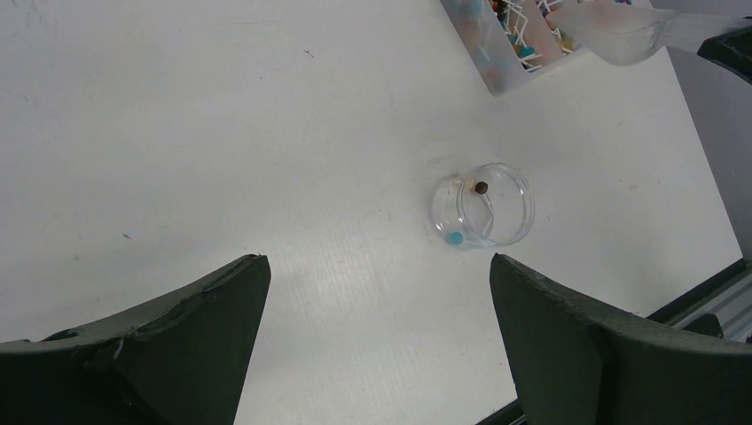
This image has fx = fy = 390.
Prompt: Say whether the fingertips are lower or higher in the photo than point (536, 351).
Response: In the photo, the fingertips appear higher than point (536, 351).

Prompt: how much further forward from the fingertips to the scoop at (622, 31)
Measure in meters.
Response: 0.265 meters along the approach axis.

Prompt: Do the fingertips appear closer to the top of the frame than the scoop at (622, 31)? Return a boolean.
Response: False.

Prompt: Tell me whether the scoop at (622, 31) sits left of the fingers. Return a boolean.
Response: false

